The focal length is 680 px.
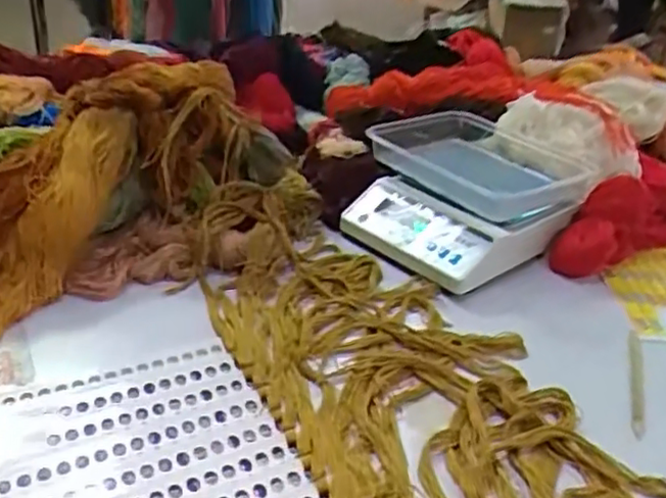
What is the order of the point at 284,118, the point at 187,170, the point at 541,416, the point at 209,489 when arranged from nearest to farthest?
the point at 209,489 < the point at 541,416 < the point at 187,170 < the point at 284,118

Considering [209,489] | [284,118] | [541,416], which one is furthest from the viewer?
[284,118]

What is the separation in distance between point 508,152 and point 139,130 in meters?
0.459

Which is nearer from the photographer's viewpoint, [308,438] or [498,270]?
[308,438]

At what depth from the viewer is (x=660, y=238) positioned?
844 mm

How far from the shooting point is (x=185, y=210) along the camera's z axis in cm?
76.5

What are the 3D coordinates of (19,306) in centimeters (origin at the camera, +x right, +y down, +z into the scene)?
(-30.8, 5.7, 66.5)

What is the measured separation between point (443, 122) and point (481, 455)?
1.628 feet

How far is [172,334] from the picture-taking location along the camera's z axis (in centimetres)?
63.6

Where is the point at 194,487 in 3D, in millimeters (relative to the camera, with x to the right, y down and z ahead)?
(-99, 171, 486)

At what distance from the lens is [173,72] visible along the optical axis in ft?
2.590

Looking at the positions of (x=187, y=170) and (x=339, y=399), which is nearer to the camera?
(x=339, y=399)

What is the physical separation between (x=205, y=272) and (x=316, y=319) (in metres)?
0.133

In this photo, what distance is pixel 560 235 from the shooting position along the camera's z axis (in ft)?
2.629

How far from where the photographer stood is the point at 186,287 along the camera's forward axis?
27.78 inches

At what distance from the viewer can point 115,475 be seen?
1.625 feet

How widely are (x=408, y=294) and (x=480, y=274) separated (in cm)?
8.1

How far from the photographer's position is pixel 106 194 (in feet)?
2.300

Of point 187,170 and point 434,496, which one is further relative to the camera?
point 187,170

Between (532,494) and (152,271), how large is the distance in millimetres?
432

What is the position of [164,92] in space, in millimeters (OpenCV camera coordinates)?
(-190, -177, 765)

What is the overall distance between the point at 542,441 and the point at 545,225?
30.5 cm

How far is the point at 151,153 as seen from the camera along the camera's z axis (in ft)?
2.506
